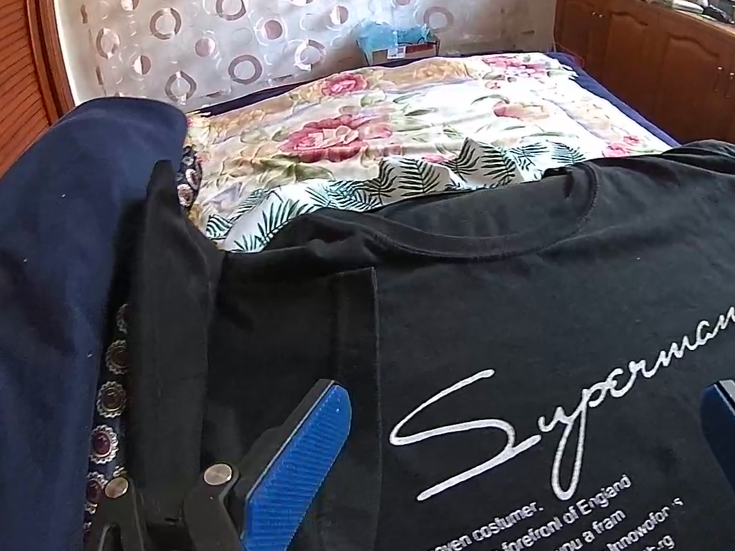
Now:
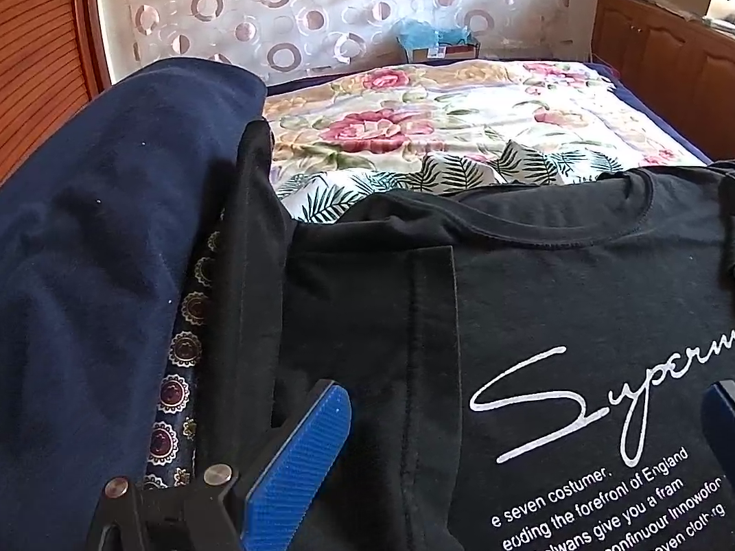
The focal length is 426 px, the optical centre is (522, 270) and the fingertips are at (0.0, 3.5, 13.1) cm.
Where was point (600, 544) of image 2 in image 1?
out of view
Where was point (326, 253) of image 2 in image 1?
[252, 283]
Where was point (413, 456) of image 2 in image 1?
[329, 497]
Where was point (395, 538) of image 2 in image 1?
out of view
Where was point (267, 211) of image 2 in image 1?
[182, 249]
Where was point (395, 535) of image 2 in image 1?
out of view
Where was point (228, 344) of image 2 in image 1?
[146, 392]
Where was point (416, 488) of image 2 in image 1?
[333, 529]
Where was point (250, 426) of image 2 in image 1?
[179, 469]
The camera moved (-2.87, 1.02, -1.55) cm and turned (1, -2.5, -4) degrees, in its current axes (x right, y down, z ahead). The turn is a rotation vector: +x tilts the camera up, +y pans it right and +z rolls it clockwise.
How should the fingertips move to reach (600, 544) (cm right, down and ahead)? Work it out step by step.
In image 1: out of view, so can't triangulate
Depth by eye: about 13.4 cm
Right of the camera: about 2.9 cm
Down from the camera: about 10.3 cm
Offset = (right, down, depth) - fingertips = (2.9, 10.3, 13.4) - (0.0, 3.5, 13.1) = (2.9, 6.8, 0.3) cm
Between the fingers? no
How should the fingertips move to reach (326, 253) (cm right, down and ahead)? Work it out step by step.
In image 1: (252, 283)
Lens distortion: too large to triangulate
Depth by eye: about 21.7 cm
Right of the camera: about -10.8 cm
Down from the camera: about -0.9 cm
Offset = (right, down, depth) - fingertips = (-10.8, -0.9, 21.7) - (0.0, 3.5, 13.1) = (-10.8, -4.4, 8.6) cm
Between the fingers? no
